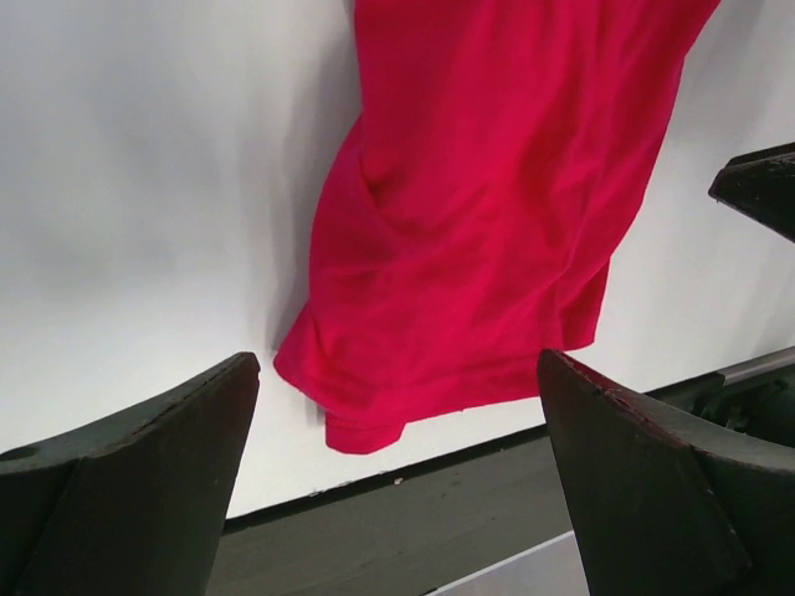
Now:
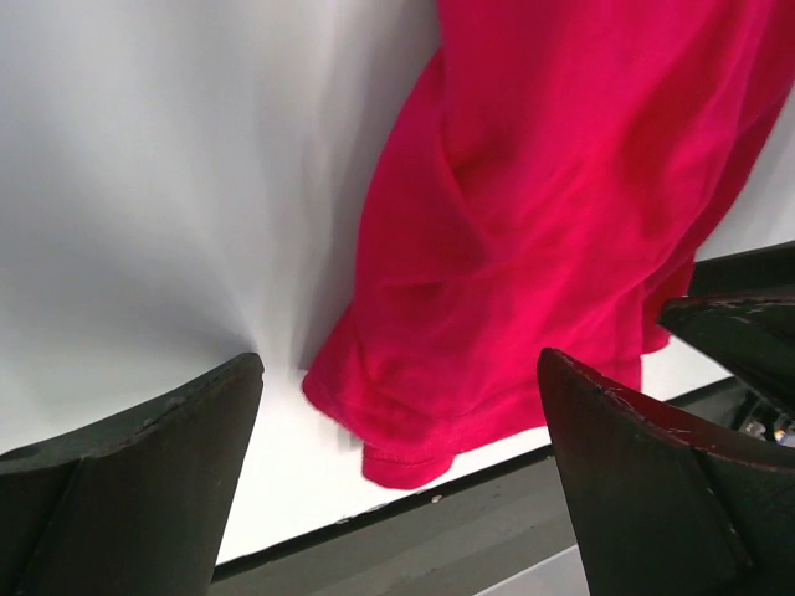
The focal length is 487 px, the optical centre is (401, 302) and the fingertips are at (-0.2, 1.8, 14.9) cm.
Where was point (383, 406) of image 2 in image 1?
[337, 377]
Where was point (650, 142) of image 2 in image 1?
[537, 171]
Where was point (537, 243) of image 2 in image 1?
[456, 249]
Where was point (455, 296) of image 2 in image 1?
[387, 286]
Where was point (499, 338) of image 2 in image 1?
[433, 325]
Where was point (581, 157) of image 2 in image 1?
[485, 182]
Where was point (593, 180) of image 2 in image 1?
[500, 201]
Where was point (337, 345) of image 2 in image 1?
[298, 327]
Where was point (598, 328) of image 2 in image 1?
[522, 324]
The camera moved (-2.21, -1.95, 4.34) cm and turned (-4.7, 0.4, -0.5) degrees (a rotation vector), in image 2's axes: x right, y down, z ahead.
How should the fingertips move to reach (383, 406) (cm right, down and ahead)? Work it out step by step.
Same point in image 1: (337, 377)
Lens distortion: small
Without the rotation = (337, 377) rotated by (4.7, -0.4, 0.5) degrees = (334, 336)
Parallax in y = 336 - 406 = -70 px
Pixels from centre = 336 - 302 = 34 px
Depth = (focal length * move down - pixels from centre * move ahead) / parallax = (487 * (-1.95) - 34 * 4.34) / (-70) = (-949.65 - 147.56) / (-70) = -1097.21 / (-70) = 15.7 cm
Right of the camera = (x - centre x) * depth / focal length = (383 - 401) * 15.7 / 487 = -0.6 cm
Down from the camera = (y - centre y) * depth / focal length = (406 - 302) * 15.7 / 487 = 3.4 cm
From the fingertips = (right, down, depth) - fingertips = (-0.6, 3.4, 15.7) - (-0.2, 1.8, 14.9) = (-0.4, 1.6, 0.8) cm
Between the fingers? maybe
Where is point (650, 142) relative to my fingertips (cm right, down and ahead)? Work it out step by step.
Same point in image 1: (537, 171)
Lens distortion: small
Without the rotation = (537, 171) rotated by (4.7, -0.4, 0.5) degrees = (538, 129)
Parallax in x = 538 - 650 = -112 px
Pixels from centre = 538 - 401 = 137 px
Depth = (focal length * move right - pixels from centre * move ahead) / parallax = (487 * (-2.21) - 137 * 4.34) / (-112) = (-1076.27 - 594.58) / (-112) = -1670.85 / (-112) = 14.9 cm
Right of the camera = (x - centre x) * depth / focal length = (650 - 401) * 14.9 / 487 = 7.6 cm
Down from the camera = (y - centre y) * depth / focal length = (142 - 302) * 14.9 / 487 = -4.9 cm
From the fingertips = (right, down, depth) - fingertips = (7.6, -4.9, 14.9) - (-0.2, 1.8, 14.9) = (7.8, -6.7, 0.0) cm
Between the fingers? no
